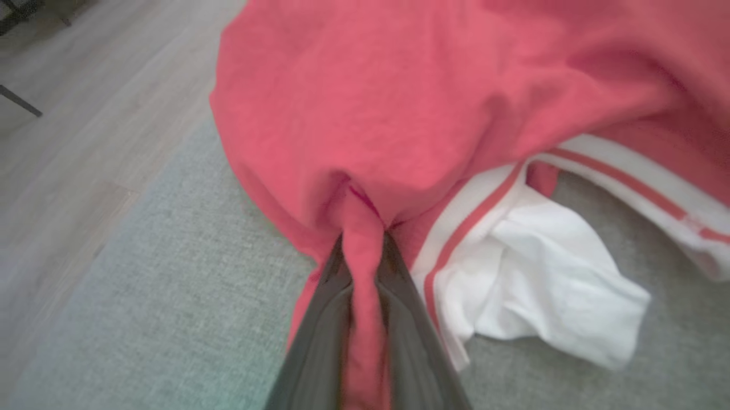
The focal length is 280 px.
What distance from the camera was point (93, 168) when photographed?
0.666m

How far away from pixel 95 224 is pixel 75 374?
68.1 cm

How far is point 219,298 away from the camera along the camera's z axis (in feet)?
0.358

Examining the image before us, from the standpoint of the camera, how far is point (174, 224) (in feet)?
0.432

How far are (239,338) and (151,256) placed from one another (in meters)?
0.064

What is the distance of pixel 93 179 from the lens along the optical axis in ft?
2.130

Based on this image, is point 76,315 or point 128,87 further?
point 128,87

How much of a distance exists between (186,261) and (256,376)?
60 mm

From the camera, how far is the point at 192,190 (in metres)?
0.140

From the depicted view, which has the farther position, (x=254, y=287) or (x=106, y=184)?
(x=106, y=184)

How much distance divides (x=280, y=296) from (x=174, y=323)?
1.73 inches

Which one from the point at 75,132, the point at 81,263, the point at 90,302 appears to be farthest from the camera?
the point at 75,132

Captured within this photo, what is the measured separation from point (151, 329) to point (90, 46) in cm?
140.0

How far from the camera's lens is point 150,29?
0.955 metres

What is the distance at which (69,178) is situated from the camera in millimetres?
657

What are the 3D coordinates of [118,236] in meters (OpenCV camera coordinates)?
(-0.126, 0.010, 0.138)

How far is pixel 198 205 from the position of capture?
13.4 centimetres

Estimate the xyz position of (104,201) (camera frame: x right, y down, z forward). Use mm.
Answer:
(-599, -38, 617)

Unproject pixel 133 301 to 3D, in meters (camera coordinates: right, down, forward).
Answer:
(-0.100, 0.036, 0.116)

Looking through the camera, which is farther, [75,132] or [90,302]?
[75,132]

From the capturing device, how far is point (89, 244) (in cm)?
56.7

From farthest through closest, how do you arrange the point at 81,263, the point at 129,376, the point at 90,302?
1. the point at 81,263
2. the point at 90,302
3. the point at 129,376

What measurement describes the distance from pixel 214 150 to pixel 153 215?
0.149 ft
